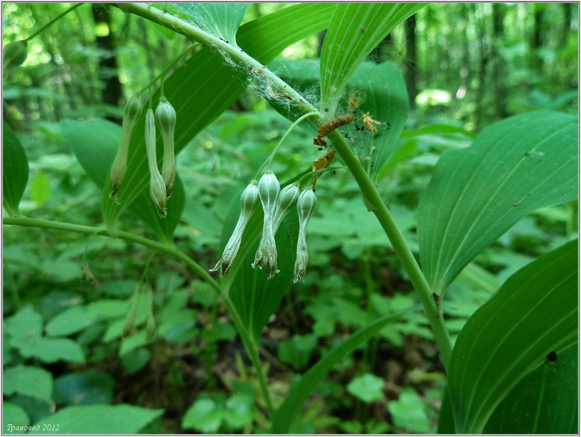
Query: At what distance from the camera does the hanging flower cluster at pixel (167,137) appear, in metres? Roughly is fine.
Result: Approx. 0.07 m.
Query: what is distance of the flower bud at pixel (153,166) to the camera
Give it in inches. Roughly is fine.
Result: Approx. 3 in.
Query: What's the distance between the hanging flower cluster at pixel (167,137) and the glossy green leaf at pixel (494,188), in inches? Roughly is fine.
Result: Approx. 3 in.
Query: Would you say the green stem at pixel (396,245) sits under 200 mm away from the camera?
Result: Yes.
